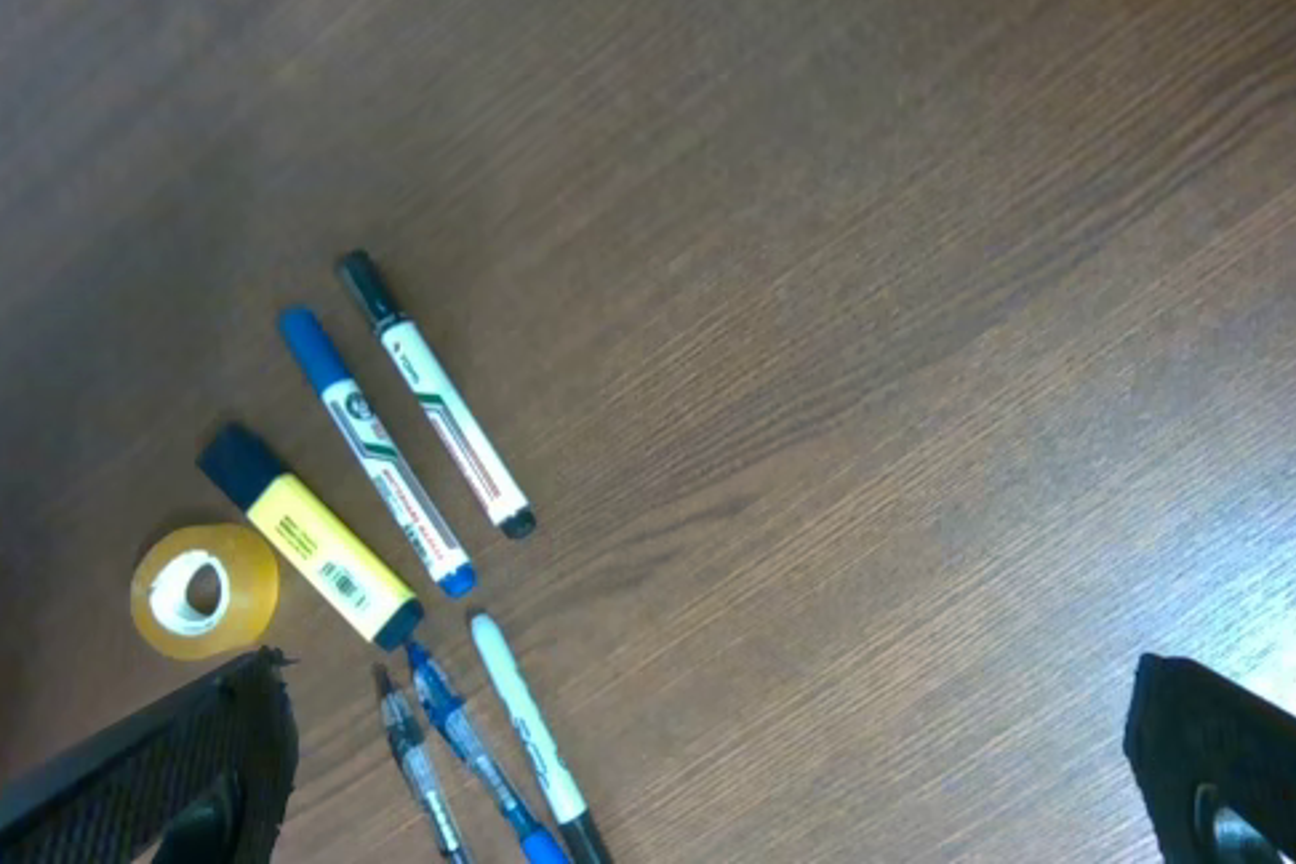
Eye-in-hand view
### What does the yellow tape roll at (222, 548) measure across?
5.8 centimetres.

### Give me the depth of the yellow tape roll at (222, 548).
35.5 centimetres.

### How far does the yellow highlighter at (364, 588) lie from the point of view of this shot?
34.7 centimetres.

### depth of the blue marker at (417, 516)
34.7 centimetres.

